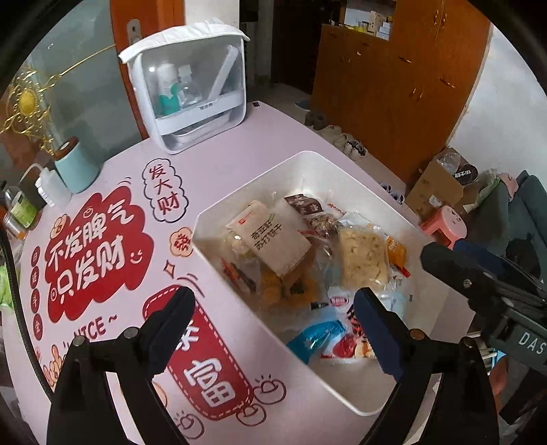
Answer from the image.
What's the range from the camera to the point at (245, 56) in metres? Roughly is fine.
Answer:
2.06 m.
Could you tell me how far apart the point at (245, 56) and the point at (284, 257) really are in metres? Roughly is fine.
Answer:
2.99 m.
So how far is the point at (127, 147) from the point at (357, 272) in metres? Roughly is fine.
Answer:
0.69 m.
I want to know how far the point at (136, 259) is from the camera. Give it in metres. Roughly is fine.
Answer:
0.30 m.
How far is the point at (136, 259) to the point at (361, 68) in metres? Roughly is fine.
Answer:
1.87 m.
